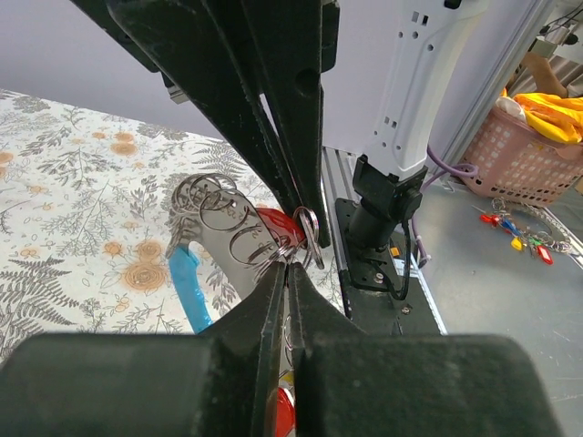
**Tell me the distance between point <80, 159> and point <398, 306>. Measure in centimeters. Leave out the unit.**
50.1

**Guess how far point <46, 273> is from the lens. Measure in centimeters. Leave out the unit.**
36.1

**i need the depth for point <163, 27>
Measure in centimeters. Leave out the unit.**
8.6

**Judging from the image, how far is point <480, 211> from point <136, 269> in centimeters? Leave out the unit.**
67.7

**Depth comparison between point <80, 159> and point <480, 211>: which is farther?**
point <480, 211>

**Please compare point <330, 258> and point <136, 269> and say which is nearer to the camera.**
point <136, 269>

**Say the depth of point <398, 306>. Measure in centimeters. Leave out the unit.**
45.6

